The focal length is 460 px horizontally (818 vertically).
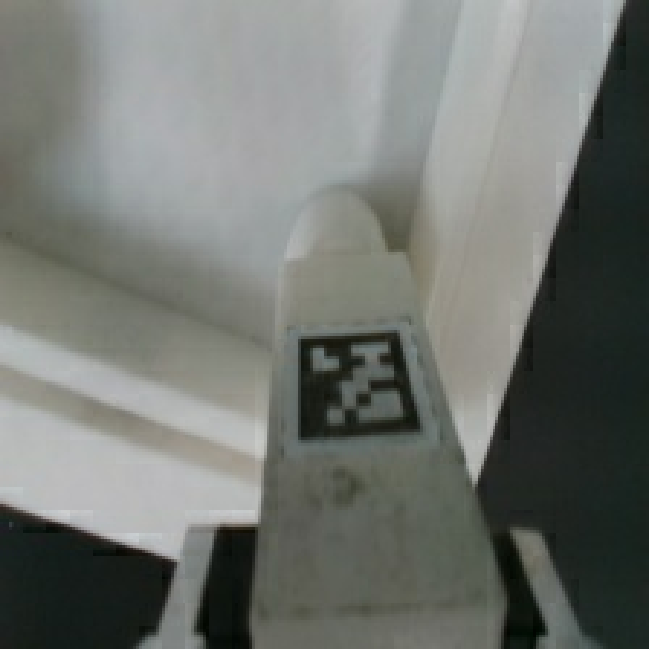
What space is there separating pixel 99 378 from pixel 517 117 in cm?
11.3

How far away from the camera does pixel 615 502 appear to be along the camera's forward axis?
0.180 m

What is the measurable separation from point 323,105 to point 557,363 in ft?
0.320

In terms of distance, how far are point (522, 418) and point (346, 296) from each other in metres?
0.101

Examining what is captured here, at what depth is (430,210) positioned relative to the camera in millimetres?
129

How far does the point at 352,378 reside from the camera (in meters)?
0.081

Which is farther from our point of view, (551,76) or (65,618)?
(65,618)

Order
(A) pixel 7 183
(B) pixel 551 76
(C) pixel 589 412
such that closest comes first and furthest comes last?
(B) pixel 551 76
(A) pixel 7 183
(C) pixel 589 412

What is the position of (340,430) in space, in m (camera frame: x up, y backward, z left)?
(-0.010, -0.074, -0.002)

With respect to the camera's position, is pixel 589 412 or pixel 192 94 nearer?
pixel 192 94

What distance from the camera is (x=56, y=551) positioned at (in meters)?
0.167

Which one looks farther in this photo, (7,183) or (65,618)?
(65,618)

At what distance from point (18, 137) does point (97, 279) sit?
3.0cm

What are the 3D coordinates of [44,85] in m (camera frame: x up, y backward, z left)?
(0.036, -0.126, 0.078)

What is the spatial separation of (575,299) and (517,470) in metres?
0.041

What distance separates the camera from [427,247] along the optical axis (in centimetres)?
12.8

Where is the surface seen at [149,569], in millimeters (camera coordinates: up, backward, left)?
(-53, -172, 67)

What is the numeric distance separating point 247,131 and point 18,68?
0.062 meters

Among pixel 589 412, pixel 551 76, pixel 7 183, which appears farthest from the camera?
pixel 589 412

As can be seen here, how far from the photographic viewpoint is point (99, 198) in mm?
134

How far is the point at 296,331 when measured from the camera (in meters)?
0.089

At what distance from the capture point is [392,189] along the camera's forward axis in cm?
14.0

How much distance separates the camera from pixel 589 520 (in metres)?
0.182
